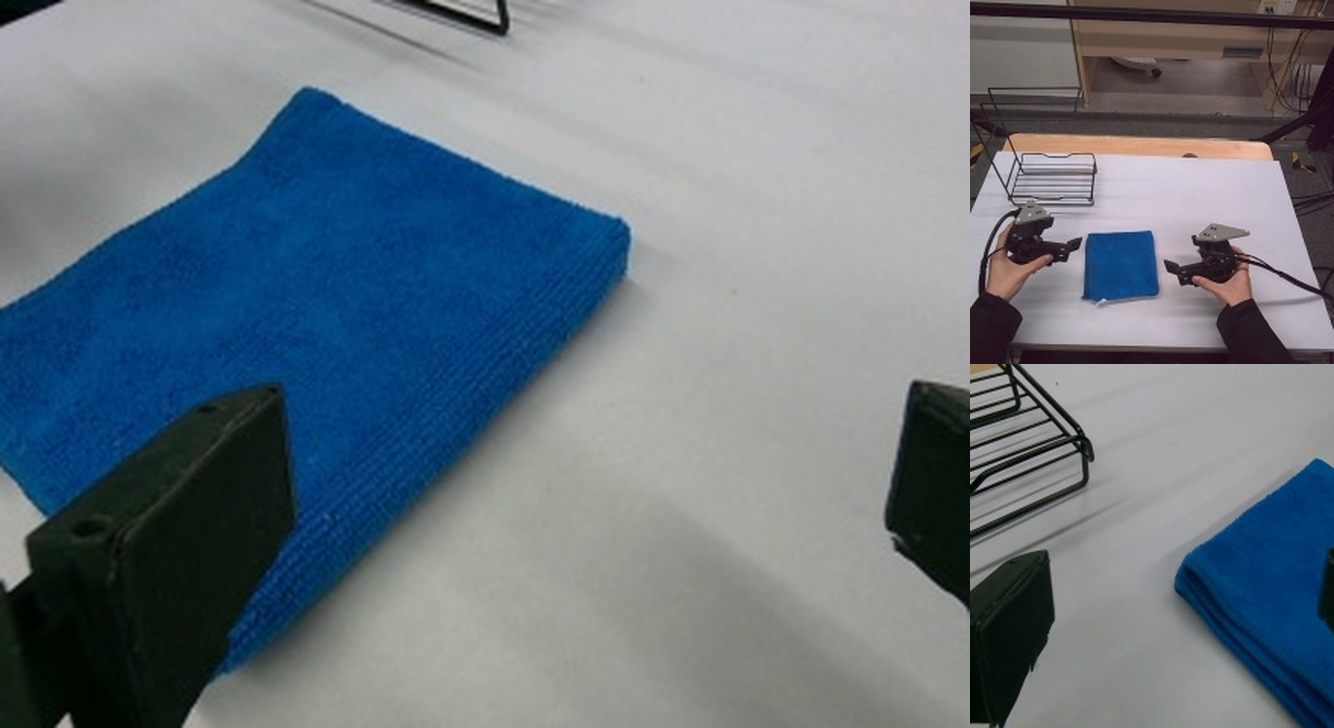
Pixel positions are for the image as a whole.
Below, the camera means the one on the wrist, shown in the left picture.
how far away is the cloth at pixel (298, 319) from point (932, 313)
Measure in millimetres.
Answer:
174
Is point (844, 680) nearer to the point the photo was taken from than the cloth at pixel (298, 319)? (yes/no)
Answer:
yes
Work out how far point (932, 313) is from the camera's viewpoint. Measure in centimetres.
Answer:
16.5
